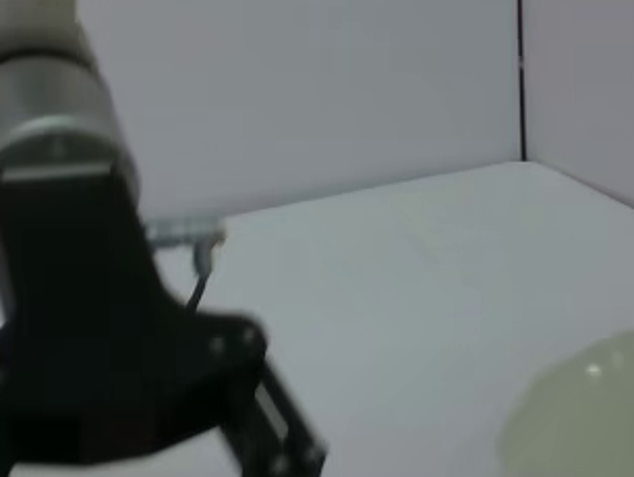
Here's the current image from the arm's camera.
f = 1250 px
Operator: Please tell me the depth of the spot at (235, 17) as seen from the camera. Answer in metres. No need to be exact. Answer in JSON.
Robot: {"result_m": 0.91}
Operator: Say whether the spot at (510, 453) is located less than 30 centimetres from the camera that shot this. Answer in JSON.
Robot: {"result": false}
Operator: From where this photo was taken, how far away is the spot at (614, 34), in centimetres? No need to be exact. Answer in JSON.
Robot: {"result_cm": 88}
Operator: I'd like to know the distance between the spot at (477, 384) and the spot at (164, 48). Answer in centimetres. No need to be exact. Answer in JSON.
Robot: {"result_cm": 37}
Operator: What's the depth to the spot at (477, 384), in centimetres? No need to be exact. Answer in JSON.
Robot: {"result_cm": 67}
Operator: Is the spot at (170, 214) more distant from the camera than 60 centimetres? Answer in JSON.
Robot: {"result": true}
